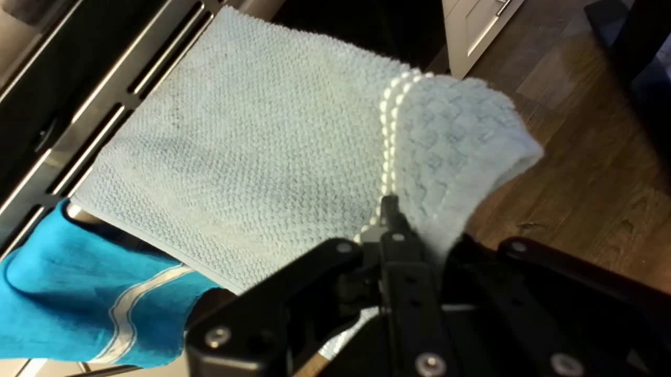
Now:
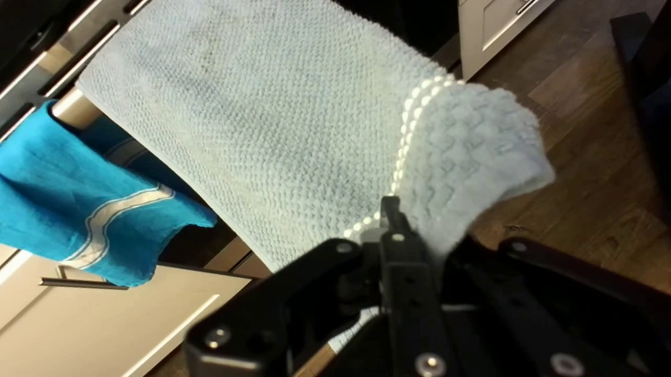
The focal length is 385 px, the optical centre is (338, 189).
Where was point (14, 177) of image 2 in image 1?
[33, 289]
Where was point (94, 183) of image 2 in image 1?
[116, 274]
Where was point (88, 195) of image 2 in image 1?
[110, 286]
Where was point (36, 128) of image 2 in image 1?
[52, 234]
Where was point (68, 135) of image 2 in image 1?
[86, 234]
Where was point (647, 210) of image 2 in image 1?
[655, 188]
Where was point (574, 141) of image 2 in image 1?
[570, 130]
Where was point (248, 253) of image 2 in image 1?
hidden
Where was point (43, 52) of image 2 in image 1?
[47, 150]
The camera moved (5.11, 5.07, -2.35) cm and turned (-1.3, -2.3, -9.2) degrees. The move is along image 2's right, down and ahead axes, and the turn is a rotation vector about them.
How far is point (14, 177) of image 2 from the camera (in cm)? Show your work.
Match in image 1: (33, 289)
Lens distortion: small
Without the rotation = (33, 289) rotated by (1.3, 2.3, 9.2) degrees = (48, 230)
Shift in y = 230 - 177 = 53 px
Pixels from centre = 230 - 189 = 41 px
Depth = (focal length * move down - pixels from centre * move ahead) / shift = (385 * 5.07 - 41 * (-2.35)) / 53 = (1951.95 - (-96.35)) / 53 = 2048.3 / 53 = 38.6 cm
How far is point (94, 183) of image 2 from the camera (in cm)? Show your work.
Match in image 1: (116, 274)
Lens distortion: small
Without the rotation = (116, 274) rotated by (1.3, 2.3, 9.2) degrees = (127, 229)
Shift in y = 229 - 183 = 46 px
Pixels from centre = 229 - 189 = 40 px
Depth = (focal length * move down - pixels from centre * move ahead) / shift = (385 * 5.07 - 40 * (-2.35)) / 46 = (1951.95 - (-94)) / 46 = 2045.95 / 46 = 44.5 cm
